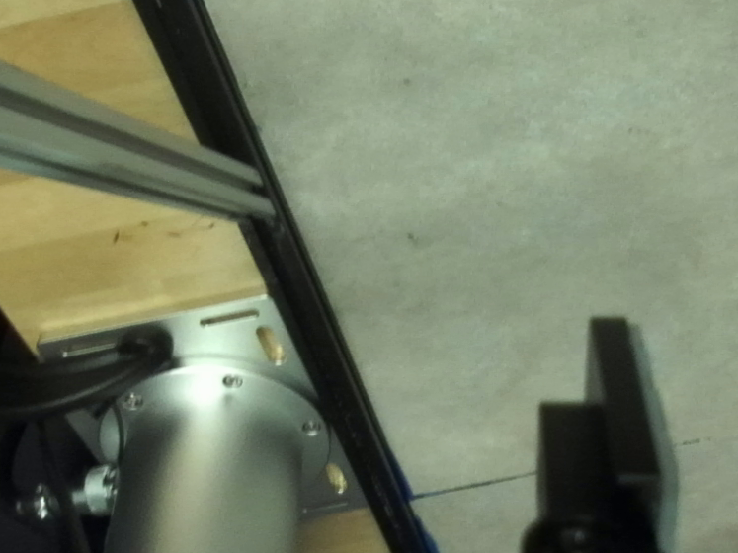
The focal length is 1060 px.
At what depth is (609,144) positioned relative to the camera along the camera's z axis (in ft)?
1.58

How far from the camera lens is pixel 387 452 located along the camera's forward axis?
624 millimetres

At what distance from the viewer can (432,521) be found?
674mm

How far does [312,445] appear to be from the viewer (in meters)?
0.59

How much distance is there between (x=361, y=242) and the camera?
0.52 m

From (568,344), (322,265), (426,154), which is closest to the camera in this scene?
(426,154)

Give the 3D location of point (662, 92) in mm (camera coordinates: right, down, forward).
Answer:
(131, -82, 462)

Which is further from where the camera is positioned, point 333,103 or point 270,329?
point 270,329

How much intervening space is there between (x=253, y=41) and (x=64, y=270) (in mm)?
161

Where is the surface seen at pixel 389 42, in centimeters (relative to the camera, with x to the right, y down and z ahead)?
(1.0, -9.7, 44.7)

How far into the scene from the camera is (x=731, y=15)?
43.6 cm

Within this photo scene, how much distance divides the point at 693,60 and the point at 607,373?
1.181ft

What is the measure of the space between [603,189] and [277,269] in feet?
0.53

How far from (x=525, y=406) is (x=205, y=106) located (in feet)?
0.87

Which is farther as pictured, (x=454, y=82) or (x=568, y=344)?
(x=568, y=344)

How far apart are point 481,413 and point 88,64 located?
287 millimetres

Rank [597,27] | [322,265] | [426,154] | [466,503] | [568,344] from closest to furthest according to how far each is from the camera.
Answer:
[597,27] < [426,154] < [322,265] < [568,344] < [466,503]

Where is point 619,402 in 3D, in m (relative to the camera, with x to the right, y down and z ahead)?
(0.030, 0.015, 0.121)

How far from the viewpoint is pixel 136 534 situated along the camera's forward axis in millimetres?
516

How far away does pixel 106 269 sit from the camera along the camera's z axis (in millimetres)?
533

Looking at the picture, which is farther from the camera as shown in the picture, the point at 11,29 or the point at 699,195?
the point at 699,195

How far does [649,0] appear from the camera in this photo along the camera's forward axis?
43.3 centimetres

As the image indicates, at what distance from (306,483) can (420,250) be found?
0.16 m
